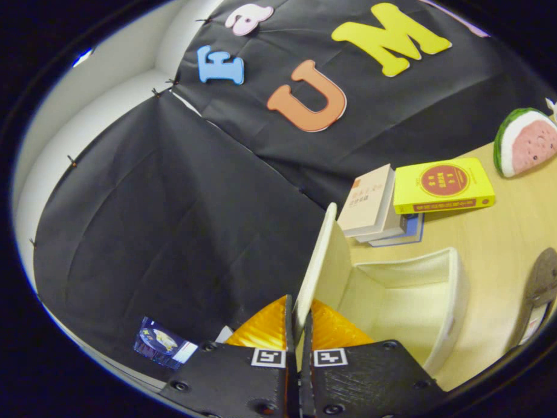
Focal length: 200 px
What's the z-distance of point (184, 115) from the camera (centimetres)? That's 96 cm.
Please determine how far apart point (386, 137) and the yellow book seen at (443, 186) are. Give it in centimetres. Best guess: 40 cm.
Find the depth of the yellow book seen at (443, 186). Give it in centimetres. Depth: 35 cm.
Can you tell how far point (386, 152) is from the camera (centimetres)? 69 cm, roughly.
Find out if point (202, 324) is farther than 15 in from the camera yes
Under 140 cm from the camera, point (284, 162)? yes
